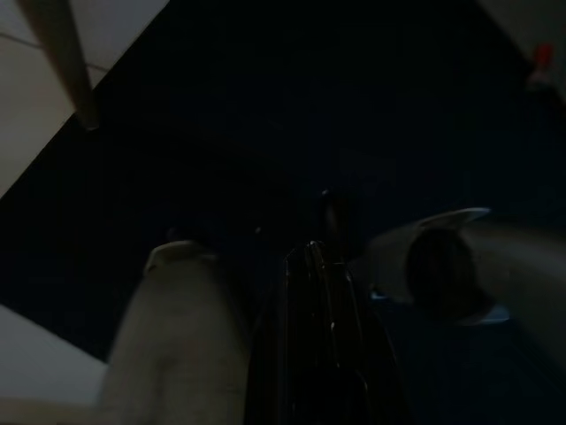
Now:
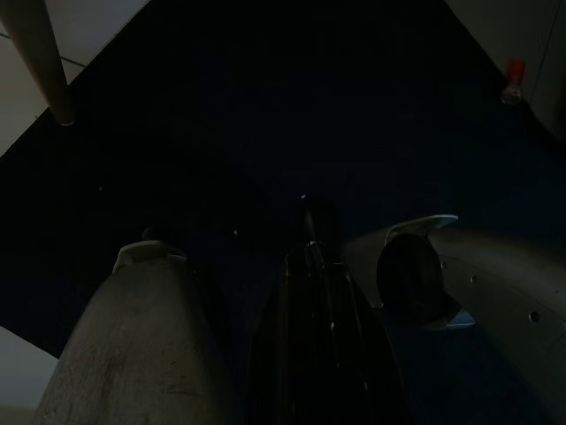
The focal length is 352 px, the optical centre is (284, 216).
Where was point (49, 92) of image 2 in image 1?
[76, 98]
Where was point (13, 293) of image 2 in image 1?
[47, 293]
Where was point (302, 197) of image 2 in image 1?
[324, 192]
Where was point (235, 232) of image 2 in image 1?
[257, 230]
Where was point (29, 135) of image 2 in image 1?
[57, 140]
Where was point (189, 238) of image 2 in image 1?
[213, 237]
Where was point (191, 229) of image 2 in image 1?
[214, 228]
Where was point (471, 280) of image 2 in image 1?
[504, 277]
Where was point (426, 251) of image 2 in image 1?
[456, 248]
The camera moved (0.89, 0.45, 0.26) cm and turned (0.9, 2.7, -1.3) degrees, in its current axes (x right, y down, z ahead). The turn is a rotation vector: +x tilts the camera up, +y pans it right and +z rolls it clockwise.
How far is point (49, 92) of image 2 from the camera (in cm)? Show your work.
Match in image 1: (76, 98)
Lens distortion: small
With the camera's turn undone = (76, 98) rotated by (-0.9, -2.7, 1.3) degrees = (57, 96)
Parallax in x = 57 - 49 = 8 px, too small to triangulate
Estimated depth ≈ 44.4 cm
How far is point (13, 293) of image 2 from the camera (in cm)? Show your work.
Match in image 1: (47, 293)
Lens distortion: small
With the camera's turn undone = (47, 293) rotated by (-0.9, -2.7, 1.3) degrees = (19, 296)
Parallax in x = 19 - 13 = 6 px, too small to triangulate
Estimated depth ≈ 54.9 cm
